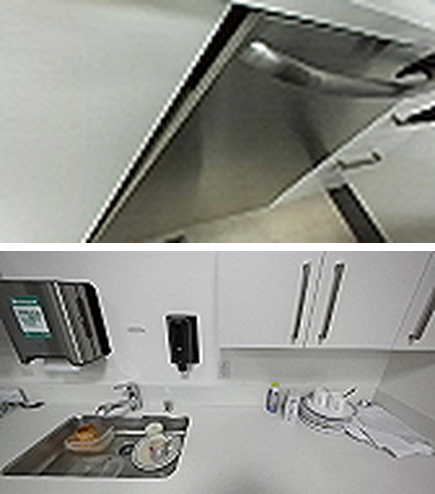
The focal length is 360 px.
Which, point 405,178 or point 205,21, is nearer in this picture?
point 205,21

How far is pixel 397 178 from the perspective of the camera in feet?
4.405

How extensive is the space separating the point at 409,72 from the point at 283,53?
295 millimetres

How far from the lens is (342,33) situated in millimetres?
447

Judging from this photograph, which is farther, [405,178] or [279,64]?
[405,178]

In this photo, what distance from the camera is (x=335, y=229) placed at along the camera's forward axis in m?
1.466

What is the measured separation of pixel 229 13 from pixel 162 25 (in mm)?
74

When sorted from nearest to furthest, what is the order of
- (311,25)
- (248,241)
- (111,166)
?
1. (311,25)
2. (111,166)
3. (248,241)

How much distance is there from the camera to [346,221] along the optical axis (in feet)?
4.993

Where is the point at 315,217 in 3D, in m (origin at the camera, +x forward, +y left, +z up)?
(1.455, -0.401, -0.391)

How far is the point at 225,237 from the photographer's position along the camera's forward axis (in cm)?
118.6

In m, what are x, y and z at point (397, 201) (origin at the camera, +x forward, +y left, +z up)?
(1.351, -0.695, -0.310)

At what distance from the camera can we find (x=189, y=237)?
111.9 centimetres

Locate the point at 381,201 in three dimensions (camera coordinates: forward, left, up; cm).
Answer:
(139.8, -65.5, -32.0)

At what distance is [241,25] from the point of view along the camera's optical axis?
372mm

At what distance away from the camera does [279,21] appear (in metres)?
0.378

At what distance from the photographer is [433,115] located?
604mm

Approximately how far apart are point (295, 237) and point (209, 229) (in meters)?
0.362

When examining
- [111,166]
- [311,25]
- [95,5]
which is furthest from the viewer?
[111,166]

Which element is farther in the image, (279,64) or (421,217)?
(421,217)

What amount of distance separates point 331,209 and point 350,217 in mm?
86

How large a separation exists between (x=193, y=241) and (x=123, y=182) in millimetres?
554

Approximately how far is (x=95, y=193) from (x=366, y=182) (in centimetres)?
117.0
